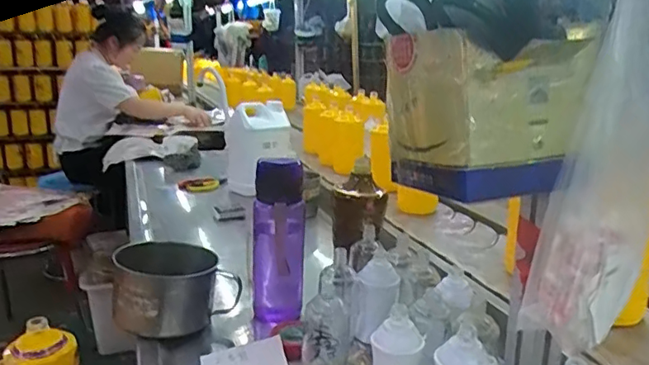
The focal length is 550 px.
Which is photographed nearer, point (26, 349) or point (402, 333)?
point (402, 333)

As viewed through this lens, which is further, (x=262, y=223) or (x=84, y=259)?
(x=84, y=259)

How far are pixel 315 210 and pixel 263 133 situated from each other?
221 mm

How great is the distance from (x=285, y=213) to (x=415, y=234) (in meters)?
0.416

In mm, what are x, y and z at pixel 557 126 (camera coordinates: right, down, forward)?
(194, -46, 459)

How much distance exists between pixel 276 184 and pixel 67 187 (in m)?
1.735

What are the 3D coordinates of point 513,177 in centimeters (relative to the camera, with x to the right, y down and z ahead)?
(15.6, -0.4, 45.3)

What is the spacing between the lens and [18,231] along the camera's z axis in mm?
1710

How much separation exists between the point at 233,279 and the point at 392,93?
1.299 ft

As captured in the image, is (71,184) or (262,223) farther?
(71,184)

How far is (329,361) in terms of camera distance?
0.647 meters

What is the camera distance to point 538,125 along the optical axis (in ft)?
1.450

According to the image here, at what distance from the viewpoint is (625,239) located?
18.90 inches

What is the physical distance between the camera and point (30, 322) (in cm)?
73.5

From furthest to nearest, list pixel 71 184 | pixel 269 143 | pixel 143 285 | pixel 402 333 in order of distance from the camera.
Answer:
pixel 71 184 > pixel 269 143 > pixel 143 285 > pixel 402 333

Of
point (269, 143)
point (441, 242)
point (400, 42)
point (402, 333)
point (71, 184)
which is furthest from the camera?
point (71, 184)

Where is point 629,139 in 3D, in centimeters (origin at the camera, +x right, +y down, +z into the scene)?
(25.5, -3.6, 46.2)

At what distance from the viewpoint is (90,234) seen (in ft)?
6.761

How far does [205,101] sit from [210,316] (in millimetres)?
2077

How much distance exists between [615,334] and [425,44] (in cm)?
50.6

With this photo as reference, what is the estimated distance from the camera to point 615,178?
0.464m

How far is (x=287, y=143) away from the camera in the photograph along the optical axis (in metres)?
1.304

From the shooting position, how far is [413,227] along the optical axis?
3.664 feet
